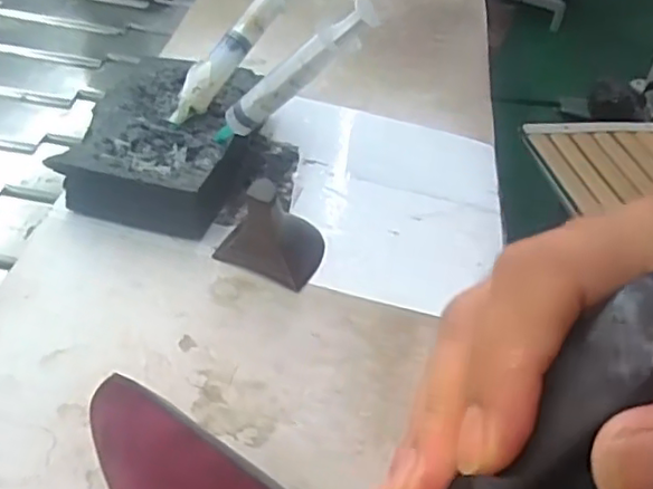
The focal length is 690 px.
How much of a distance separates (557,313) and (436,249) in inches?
9.23

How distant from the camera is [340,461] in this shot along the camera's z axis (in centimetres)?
28.6

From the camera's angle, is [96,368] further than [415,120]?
No

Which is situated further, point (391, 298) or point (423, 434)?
point (391, 298)

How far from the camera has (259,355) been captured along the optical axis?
0.319m

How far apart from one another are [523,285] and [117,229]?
262 mm

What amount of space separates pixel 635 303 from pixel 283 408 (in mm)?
178

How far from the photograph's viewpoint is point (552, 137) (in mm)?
1011

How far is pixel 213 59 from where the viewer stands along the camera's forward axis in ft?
1.267

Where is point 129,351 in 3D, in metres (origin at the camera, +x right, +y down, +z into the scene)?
(-0.089, 0.048, 0.310)

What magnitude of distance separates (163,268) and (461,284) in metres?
0.158

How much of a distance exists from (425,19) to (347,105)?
7.10 inches

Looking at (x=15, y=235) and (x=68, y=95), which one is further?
(x=68, y=95)

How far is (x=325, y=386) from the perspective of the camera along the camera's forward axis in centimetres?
31.2

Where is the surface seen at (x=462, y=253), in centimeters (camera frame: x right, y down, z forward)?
(7.6, 0.5, 39.2)

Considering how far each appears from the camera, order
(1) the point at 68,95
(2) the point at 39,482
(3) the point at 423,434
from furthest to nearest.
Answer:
(1) the point at 68,95
(2) the point at 39,482
(3) the point at 423,434

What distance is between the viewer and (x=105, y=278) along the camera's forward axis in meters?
0.341

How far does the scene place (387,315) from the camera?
1.142 feet

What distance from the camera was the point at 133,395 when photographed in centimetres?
23.0

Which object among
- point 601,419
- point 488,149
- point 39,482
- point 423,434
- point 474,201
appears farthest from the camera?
point 488,149

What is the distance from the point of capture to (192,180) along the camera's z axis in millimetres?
352

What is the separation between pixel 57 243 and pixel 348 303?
6.08 inches

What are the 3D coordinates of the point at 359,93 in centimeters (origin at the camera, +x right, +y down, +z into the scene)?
(2.4, -10.9, 50.0)
